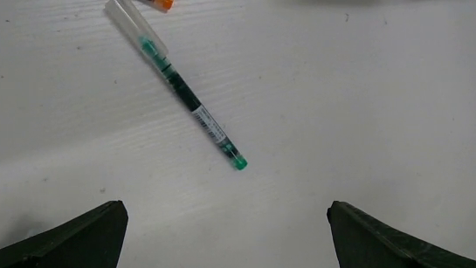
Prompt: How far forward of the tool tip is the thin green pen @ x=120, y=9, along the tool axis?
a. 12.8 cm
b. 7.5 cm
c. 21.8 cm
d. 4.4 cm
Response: a

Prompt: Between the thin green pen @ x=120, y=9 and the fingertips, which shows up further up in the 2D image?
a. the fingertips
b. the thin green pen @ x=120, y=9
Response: b

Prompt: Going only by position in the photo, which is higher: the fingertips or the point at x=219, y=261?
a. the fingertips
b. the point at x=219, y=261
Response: a

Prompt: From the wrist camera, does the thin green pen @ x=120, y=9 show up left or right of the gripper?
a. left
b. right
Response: a

